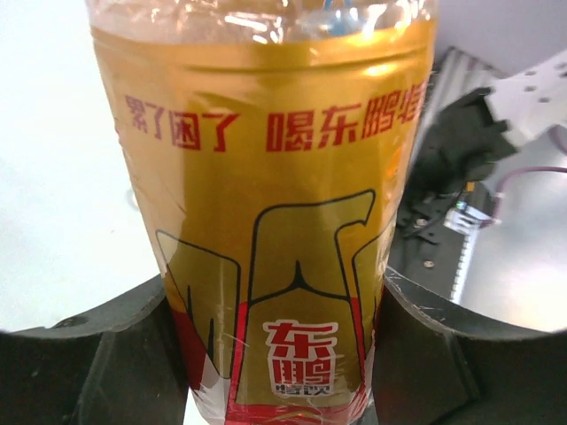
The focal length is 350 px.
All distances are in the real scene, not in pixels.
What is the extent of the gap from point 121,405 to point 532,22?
2.439ft

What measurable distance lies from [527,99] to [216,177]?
39.8cm

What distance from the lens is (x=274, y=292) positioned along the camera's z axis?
7.6cm

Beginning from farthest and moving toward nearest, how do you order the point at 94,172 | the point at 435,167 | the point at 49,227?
the point at 435,167 > the point at 94,172 > the point at 49,227

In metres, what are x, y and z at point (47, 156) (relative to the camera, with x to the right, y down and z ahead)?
(-0.292, -0.072, 0.418)

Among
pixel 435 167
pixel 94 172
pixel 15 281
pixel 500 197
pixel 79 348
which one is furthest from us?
pixel 500 197

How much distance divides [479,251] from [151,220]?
49.4 centimetres

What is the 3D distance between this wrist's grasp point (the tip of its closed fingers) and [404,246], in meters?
0.34

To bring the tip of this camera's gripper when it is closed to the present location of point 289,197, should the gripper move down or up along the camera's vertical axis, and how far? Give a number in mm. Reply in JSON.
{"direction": "up", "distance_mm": 21}

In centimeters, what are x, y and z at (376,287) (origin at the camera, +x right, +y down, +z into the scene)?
(2.3, 1.9, 8.9)

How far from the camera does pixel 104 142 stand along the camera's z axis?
440 millimetres

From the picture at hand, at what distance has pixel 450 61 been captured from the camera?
2.069 feet

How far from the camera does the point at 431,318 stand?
7.6 centimetres

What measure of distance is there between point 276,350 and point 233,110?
0.196 feet

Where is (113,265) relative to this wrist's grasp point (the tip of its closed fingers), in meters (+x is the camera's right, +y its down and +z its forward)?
(-0.189, 0.038, 0.231)

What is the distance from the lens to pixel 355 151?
6.3cm

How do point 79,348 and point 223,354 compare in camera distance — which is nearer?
point 79,348

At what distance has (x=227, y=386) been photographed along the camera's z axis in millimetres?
97

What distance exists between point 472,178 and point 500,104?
9.6cm

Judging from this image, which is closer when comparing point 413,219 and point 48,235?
point 48,235

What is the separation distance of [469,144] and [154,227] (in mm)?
400

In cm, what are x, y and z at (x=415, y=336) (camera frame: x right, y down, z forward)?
(3.0, 2.8, 7.8)

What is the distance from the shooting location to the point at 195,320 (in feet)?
0.29

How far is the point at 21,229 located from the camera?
378mm

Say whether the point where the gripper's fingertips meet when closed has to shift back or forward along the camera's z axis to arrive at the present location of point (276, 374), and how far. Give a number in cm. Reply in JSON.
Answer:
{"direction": "back", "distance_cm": 5.8}

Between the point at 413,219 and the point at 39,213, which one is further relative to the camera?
the point at 413,219

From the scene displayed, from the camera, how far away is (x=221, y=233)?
6.9 centimetres
